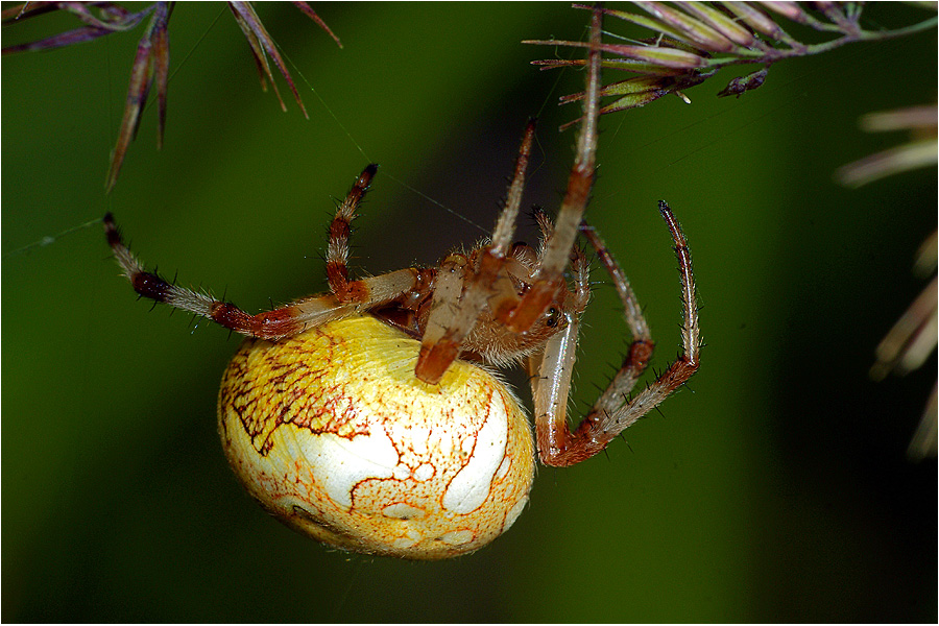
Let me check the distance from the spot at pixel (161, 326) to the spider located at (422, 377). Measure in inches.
approx. 0.5 inches
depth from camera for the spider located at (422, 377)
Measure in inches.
approx. 1.3 inches
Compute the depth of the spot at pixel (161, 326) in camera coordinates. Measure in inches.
approx. 1.6 inches
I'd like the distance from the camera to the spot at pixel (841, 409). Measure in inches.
approx. 1.5 inches
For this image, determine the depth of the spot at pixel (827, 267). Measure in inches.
approx. 1.4 inches
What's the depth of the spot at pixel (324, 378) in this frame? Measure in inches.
approx. 1.3 inches
